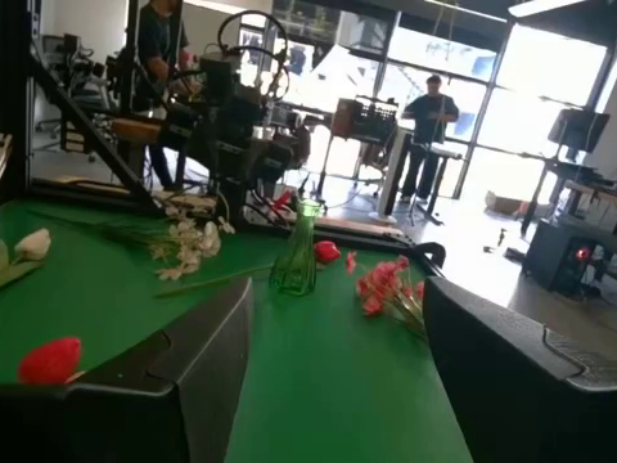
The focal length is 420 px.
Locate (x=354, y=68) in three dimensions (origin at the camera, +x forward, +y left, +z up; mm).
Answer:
(4233, -465, 1657)

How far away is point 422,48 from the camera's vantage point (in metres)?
4.502

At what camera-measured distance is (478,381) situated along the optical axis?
82 millimetres

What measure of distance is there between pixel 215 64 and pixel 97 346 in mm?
406

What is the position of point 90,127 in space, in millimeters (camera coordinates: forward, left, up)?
(679, 356, 169)

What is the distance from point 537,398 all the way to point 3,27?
0.795m

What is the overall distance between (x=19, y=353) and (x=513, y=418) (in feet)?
1.381

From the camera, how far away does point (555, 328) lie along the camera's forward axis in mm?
2592

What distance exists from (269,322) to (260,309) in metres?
0.030

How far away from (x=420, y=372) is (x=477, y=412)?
40.7 cm

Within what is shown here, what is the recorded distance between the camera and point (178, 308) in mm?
485

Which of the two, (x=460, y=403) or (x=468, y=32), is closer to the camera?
(x=460, y=403)

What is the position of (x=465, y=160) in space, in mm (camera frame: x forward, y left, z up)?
(4884, -1849, 839)

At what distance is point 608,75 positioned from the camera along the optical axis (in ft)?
14.754

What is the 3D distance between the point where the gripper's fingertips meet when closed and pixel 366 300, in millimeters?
480

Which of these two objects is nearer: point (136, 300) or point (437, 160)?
point (136, 300)

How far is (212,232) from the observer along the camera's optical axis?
65.6 centimetres

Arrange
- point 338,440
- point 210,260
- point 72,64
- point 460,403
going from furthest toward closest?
point 72,64 > point 210,260 > point 338,440 > point 460,403

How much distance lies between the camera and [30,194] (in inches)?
27.72

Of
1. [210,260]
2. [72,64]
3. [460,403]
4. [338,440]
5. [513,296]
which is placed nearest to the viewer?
[460,403]

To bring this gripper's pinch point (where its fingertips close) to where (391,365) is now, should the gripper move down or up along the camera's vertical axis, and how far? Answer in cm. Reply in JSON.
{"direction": "down", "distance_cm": 13.1}

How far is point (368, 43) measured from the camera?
4.456 meters

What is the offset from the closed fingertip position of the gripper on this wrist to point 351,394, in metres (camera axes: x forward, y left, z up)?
(0.296, -0.031, -0.140)

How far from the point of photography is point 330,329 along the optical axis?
0.510 m

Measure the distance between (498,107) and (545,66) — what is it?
26.11 inches

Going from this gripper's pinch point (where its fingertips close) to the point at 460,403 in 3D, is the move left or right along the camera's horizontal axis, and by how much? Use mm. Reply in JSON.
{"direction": "right", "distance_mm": 22}

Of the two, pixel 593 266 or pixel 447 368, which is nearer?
pixel 447 368
